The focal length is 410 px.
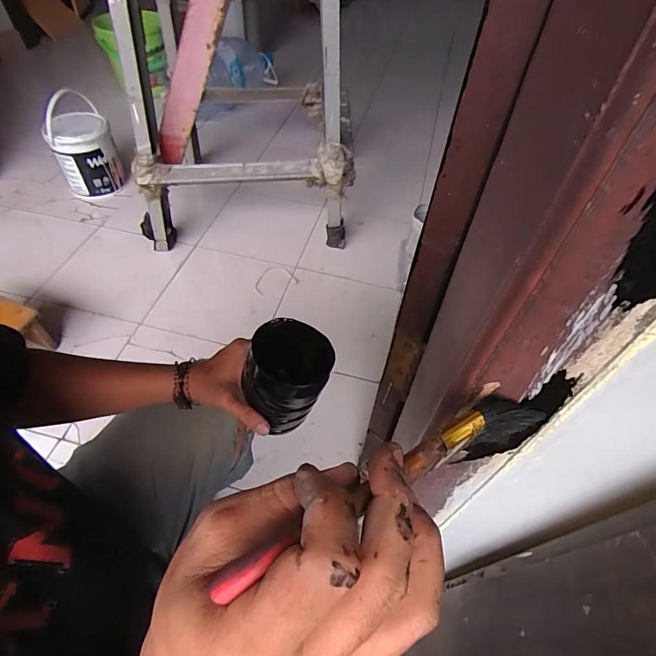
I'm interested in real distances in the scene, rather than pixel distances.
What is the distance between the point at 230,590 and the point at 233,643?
0.014 meters

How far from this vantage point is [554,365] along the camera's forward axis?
18.1cm

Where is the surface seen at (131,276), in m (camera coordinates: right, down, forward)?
(-0.541, -0.141, 1.124)

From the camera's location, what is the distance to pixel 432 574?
0.499ft

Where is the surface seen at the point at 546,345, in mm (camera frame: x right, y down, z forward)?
(93, 7, 172)

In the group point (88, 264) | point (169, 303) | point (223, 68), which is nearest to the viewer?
point (169, 303)

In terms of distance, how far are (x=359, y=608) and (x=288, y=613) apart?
25 millimetres

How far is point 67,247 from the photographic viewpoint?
121.4 cm

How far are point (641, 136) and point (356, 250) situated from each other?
3.561 ft

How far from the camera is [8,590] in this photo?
0.792 ft

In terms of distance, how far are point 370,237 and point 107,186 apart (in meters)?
0.873

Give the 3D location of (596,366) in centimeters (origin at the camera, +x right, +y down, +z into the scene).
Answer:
(11.6, 1.7, 17.6)

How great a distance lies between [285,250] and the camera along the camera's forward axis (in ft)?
3.770

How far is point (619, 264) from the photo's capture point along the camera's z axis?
0.136 metres

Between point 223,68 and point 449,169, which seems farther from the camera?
point 223,68

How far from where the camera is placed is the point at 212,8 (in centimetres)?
78.3

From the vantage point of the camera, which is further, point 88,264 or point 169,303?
point 88,264

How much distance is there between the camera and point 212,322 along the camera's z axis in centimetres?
102.3

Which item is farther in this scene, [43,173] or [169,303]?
[43,173]

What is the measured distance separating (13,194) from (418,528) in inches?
69.03

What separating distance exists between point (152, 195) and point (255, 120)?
805mm

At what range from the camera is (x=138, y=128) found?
92.7cm

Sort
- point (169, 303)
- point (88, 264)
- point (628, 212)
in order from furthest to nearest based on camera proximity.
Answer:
point (88, 264) → point (169, 303) → point (628, 212)
